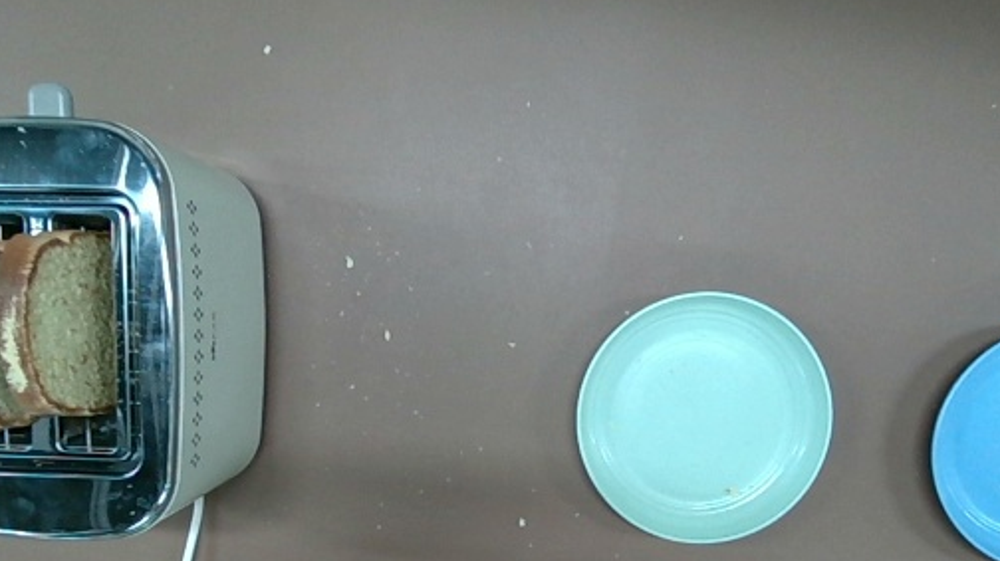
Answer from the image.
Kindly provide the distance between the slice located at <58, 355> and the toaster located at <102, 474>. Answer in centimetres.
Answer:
7.6
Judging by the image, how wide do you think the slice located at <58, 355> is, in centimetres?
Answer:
6.2
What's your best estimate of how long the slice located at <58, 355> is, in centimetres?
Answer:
10.0
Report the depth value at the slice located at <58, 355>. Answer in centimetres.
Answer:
42.7
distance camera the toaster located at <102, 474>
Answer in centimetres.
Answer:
45.5
